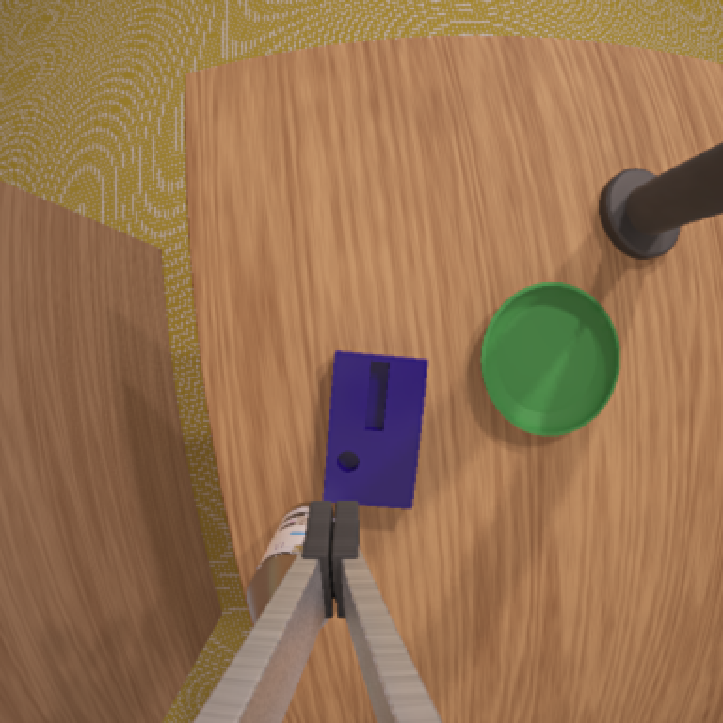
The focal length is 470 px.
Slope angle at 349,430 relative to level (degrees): 0
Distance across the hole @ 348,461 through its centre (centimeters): 1.8
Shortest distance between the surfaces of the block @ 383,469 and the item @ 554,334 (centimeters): 4.6
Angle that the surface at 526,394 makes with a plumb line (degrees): 89
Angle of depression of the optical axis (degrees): 87
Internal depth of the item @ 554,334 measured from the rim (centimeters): 1.6
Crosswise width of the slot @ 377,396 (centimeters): 1.5
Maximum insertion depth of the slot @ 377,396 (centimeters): 1.4
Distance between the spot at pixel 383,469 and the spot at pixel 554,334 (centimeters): 19.4
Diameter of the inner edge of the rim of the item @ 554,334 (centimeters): 12.8
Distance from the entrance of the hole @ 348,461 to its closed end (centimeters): 1.5
